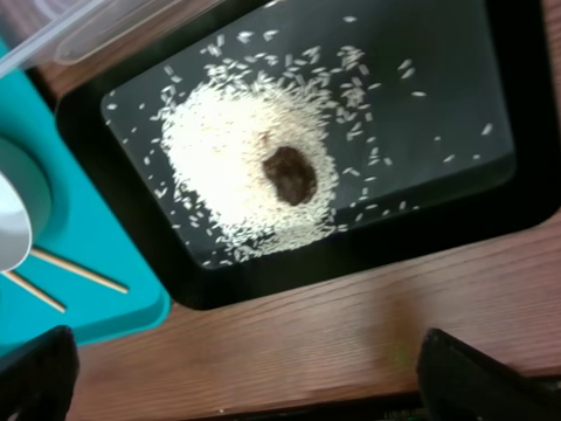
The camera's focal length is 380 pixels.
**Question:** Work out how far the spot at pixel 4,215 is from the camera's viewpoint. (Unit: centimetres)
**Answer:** 31.5 cm.

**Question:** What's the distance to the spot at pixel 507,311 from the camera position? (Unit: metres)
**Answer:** 0.314 m.

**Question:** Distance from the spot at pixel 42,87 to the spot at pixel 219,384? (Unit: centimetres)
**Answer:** 33.2 cm.

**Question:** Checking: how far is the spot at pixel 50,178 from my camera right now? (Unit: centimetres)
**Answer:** 29.8 cm.

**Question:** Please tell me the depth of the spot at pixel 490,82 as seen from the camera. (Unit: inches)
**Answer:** 9.1 in.

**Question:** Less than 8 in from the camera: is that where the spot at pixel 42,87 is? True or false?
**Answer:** False.

